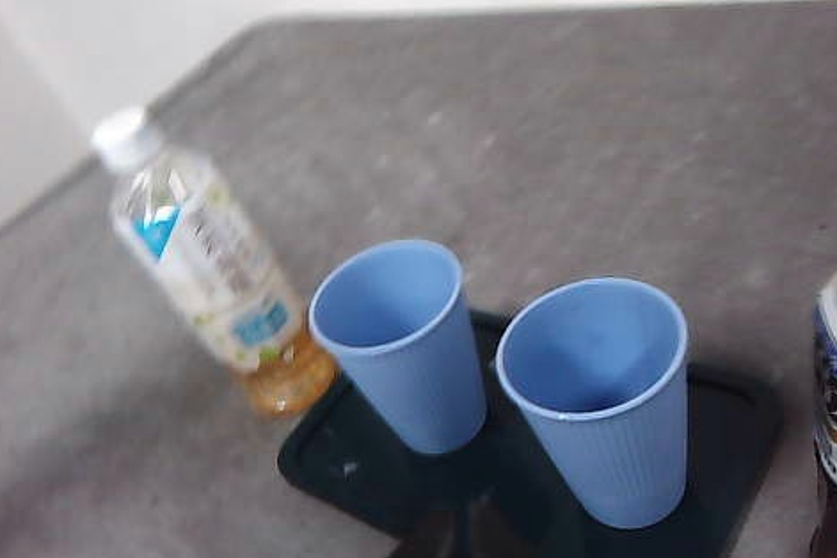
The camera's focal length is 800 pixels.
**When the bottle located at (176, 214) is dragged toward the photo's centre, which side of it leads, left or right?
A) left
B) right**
B)

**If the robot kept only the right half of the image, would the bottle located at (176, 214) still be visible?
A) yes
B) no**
B)

